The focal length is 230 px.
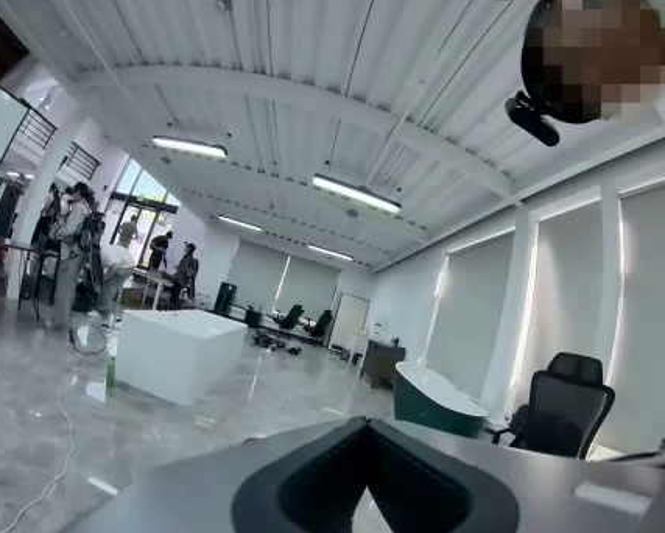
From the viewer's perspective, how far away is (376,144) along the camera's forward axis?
8.354ft

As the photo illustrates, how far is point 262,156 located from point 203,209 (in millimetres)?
2589

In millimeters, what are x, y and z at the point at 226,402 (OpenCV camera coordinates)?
(-962, 1149, 1769)

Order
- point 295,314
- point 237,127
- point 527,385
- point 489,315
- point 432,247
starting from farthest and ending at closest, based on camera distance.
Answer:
point 295,314 → point 432,247 → point 237,127 → point 489,315 → point 527,385

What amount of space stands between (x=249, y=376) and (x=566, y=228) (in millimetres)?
3821

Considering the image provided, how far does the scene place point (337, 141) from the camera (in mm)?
2681

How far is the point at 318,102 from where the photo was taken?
1.99m

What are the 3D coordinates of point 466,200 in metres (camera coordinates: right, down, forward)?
(1.760, -0.947, 2.842)

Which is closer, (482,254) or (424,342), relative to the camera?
(482,254)

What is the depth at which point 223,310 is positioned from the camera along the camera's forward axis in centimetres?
507.9

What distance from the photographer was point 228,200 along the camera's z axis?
5.09 metres

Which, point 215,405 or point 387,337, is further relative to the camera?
point 387,337

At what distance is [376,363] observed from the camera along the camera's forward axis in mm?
3742

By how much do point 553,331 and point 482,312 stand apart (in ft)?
3.43

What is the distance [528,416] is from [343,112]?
2.76 meters

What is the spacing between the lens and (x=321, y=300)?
5.19 m

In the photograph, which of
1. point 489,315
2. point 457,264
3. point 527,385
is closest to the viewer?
point 527,385

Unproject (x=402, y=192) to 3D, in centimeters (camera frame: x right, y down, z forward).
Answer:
(97.1, -107.7, 322.9)

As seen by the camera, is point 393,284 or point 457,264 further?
point 393,284

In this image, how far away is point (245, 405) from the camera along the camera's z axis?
181.8 centimetres

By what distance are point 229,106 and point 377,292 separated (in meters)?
4.48

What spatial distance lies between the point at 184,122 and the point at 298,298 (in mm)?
3804

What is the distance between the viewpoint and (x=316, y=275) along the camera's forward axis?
5.26m
